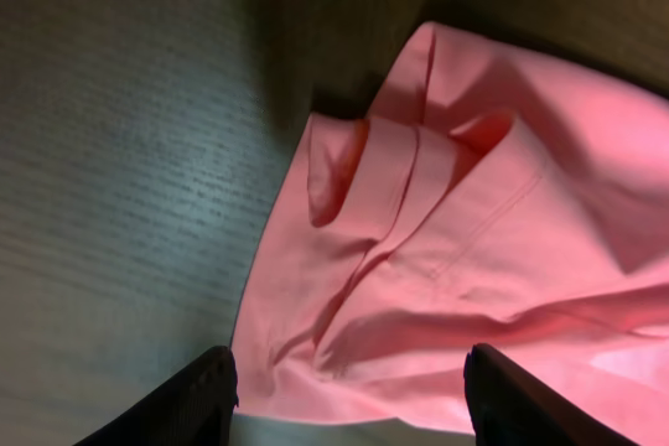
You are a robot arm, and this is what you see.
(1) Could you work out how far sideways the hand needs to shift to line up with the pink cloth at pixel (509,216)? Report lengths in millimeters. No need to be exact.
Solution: 56 to the right
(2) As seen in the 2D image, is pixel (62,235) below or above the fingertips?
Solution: above
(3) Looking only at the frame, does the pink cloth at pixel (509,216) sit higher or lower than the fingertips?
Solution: higher
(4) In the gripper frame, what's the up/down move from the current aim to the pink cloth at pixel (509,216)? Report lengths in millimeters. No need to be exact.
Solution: 13 up
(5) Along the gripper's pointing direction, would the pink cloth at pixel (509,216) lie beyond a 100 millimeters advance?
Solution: no
